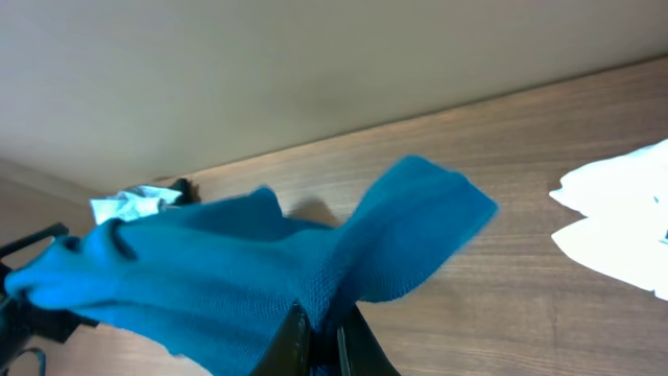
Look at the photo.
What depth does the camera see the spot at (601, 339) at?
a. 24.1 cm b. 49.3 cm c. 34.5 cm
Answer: c.
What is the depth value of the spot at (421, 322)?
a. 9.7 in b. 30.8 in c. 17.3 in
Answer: c.
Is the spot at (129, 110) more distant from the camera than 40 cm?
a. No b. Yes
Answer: b.
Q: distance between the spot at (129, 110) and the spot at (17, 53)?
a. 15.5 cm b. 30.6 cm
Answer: a.
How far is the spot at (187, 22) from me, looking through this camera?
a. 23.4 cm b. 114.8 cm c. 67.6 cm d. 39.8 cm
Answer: d.
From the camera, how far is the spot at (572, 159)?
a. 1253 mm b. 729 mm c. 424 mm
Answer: c.
